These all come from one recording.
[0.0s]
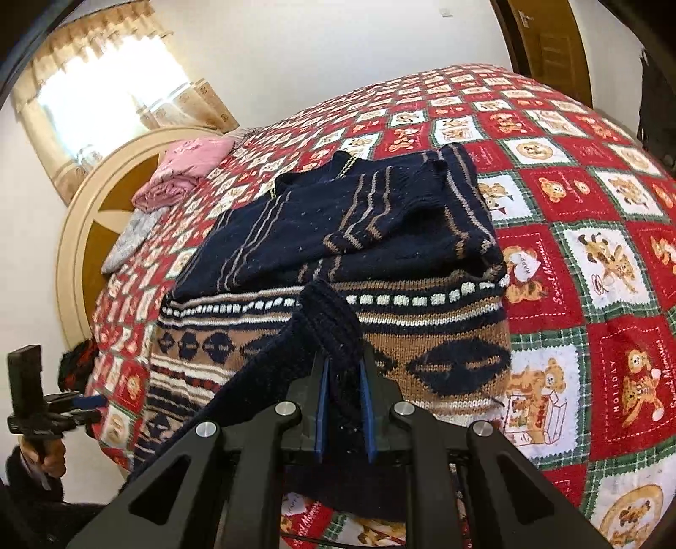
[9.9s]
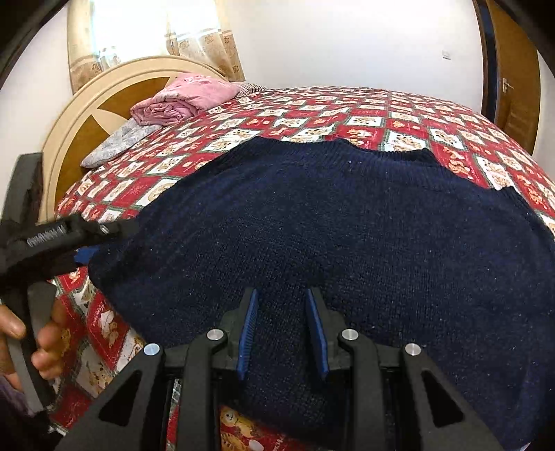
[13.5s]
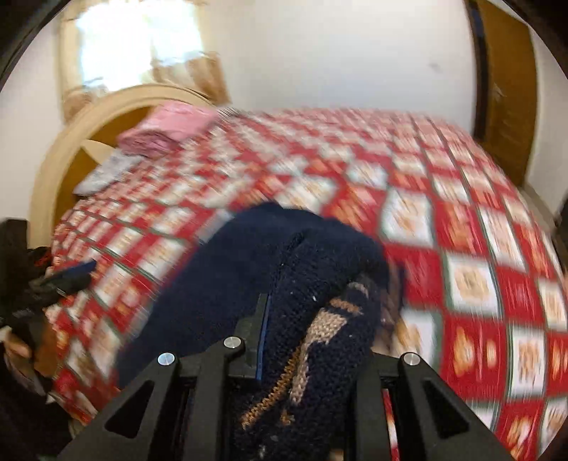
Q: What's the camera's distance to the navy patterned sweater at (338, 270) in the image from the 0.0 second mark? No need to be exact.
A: From where the picture was taken, the navy patterned sweater at (338, 270) in the image from the 0.0 second mark is about 0.22 m away.
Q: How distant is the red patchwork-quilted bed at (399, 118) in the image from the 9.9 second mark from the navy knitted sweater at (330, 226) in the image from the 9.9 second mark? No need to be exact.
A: The distance from the navy knitted sweater at (330, 226) in the image from the 9.9 second mark to the red patchwork-quilted bed at (399, 118) in the image from the 9.9 second mark is 0.45 m.
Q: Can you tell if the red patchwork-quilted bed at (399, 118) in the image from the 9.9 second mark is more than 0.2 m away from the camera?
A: Yes.
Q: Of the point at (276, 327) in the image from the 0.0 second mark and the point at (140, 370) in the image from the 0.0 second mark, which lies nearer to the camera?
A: Of the point at (276, 327) in the image from the 0.0 second mark and the point at (140, 370) in the image from the 0.0 second mark, the camera is closer to the point at (276, 327) in the image from the 0.0 second mark.
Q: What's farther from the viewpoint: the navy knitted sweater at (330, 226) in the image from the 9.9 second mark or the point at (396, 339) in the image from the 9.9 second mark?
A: Between the point at (396, 339) in the image from the 9.9 second mark and the navy knitted sweater at (330, 226) in the image from the 9.9 second mark, the one that lies farther from the camera is the navy knitted sweater at (330, 226) in the image from the 9.9 second mark.
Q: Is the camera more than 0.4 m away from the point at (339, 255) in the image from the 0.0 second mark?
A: No.
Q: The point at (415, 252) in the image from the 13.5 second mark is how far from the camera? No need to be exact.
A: The z-distance from the camera to the point at (415, 252) in the image from the 13.5 second mark is 0.27 m.
